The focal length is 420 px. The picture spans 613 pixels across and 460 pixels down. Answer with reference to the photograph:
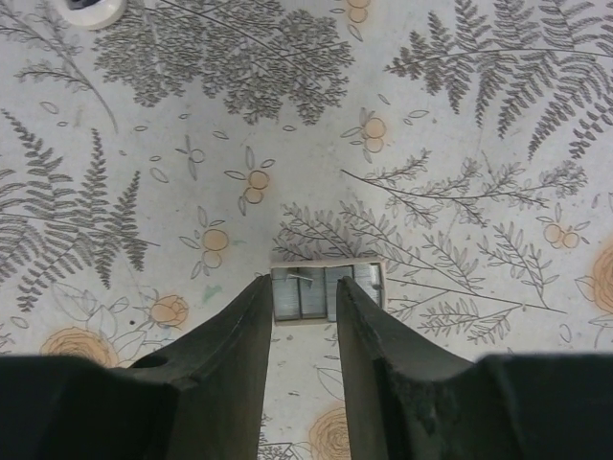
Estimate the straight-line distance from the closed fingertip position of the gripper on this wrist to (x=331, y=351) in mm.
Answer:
81

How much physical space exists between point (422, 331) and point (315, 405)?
69 millimetres

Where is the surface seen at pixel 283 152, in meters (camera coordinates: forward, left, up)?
(0.201, 0.011, 0.037)

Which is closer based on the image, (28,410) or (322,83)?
(28,410)

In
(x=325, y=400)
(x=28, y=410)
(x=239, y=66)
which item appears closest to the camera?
(x=28, y=410)

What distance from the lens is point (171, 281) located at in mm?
208

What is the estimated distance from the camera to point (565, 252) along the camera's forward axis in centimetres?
21.1

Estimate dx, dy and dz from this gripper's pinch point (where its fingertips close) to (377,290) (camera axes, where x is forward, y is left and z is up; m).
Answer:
(0.056, -0.036, -0.010)

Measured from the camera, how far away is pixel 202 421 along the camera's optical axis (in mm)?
56

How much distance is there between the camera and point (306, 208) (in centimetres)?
20.5

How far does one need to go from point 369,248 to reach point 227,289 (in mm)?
74

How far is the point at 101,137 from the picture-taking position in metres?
0.20

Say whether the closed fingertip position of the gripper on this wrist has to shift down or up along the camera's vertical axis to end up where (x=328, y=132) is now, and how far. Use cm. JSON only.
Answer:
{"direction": "up", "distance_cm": 6.7}

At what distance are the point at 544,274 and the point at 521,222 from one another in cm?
3.0

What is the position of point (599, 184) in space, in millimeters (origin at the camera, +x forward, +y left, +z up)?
(206, -147, 23)

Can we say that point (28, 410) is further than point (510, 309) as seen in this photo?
No

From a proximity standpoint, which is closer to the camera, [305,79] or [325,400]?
[305,79]

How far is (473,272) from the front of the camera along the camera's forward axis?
0.692ft

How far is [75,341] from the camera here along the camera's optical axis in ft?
0.69

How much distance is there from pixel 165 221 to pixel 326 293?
0.284 feet

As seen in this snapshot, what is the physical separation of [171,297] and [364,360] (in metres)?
0.15

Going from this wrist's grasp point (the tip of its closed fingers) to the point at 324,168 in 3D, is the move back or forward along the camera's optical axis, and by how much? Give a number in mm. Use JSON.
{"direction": "forward", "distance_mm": 53}

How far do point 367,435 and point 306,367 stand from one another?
141 millimetres

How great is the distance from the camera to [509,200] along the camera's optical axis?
0.21 meters

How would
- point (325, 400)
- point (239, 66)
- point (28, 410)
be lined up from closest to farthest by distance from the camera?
point (28, 410) → point (239, 66) → point (325, 400)

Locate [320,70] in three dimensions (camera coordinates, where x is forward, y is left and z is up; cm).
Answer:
(19.6, -0.7, 7.5)

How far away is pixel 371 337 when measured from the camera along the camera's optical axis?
3.47 inches
